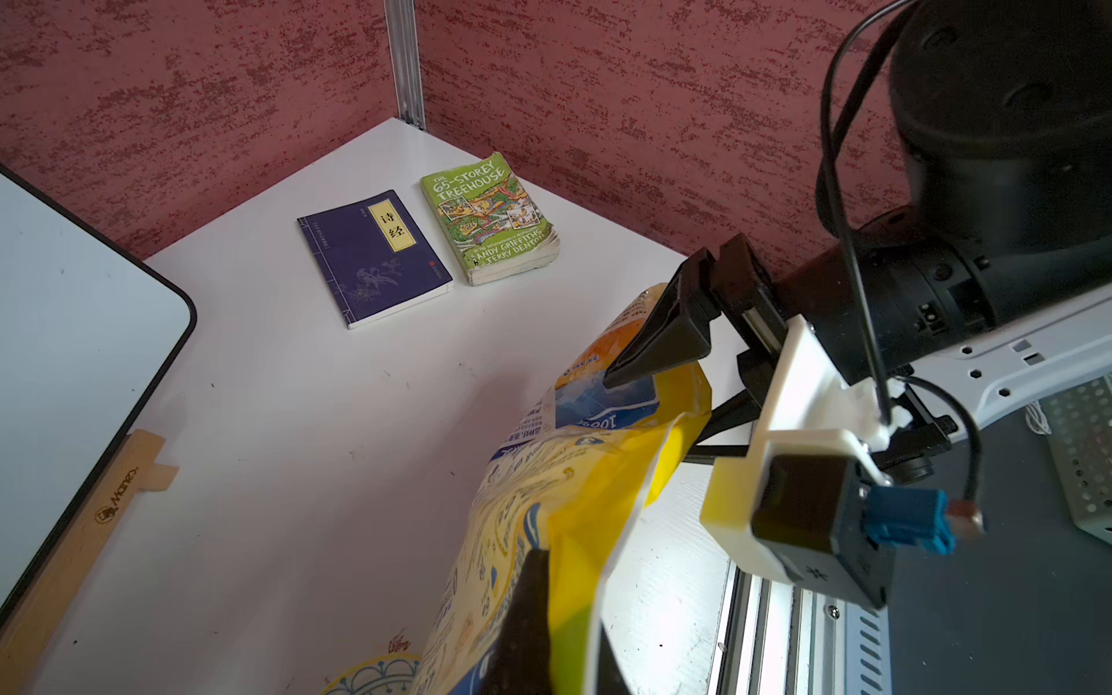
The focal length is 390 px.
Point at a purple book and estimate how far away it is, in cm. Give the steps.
Pixel: (384, 271)
Edge pixels: (324, 277), (421, 232)
Apparent size = sqrt((421 - 324)^2 + (277 - 232)^2) = 107 px
True size: about 12.8 cm
Depth = focal length * true size / apparent size = 390 * 12.8 / 107 = 46.7 cm
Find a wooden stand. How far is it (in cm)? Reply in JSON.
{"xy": [133, 474], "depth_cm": 28.6}
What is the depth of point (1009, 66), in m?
0.091
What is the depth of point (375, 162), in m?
0.614
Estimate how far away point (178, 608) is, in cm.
28.9
